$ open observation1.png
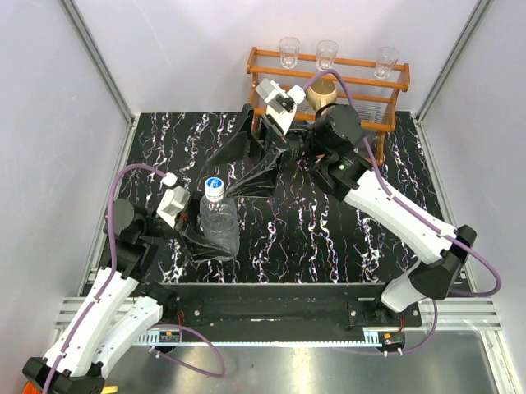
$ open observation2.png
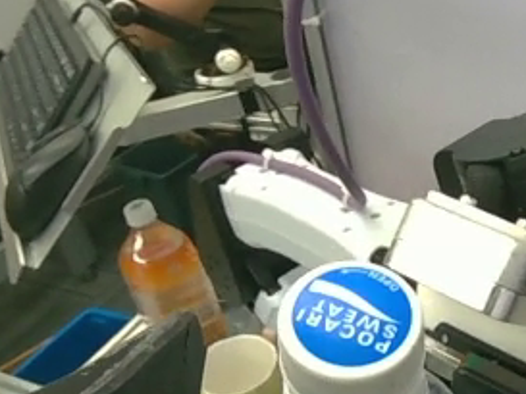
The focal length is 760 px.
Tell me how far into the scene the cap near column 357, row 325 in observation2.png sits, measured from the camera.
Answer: 14.9 centimetres.
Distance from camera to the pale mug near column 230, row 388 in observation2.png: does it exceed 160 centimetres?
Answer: No.
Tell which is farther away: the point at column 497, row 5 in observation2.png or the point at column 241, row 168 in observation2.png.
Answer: The point at column 497, row 5 in observation2.png.
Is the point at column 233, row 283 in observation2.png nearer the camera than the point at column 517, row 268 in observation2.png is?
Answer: No.
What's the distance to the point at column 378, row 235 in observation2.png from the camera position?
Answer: 41.7 centimetres.
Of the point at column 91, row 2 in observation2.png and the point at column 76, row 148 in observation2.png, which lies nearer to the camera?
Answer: The point at column 76, row 148 in observation2.png.
